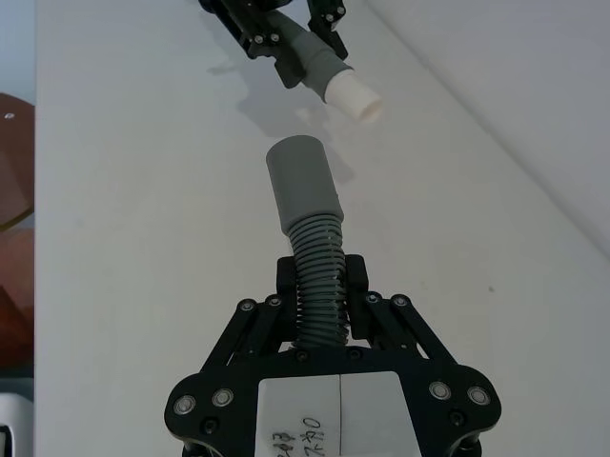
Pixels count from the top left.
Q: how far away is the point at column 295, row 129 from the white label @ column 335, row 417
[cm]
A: 30.4cm.
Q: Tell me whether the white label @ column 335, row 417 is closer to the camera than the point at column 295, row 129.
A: Yes.
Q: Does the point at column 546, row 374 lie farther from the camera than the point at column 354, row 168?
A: No.
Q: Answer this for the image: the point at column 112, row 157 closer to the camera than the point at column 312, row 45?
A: No.
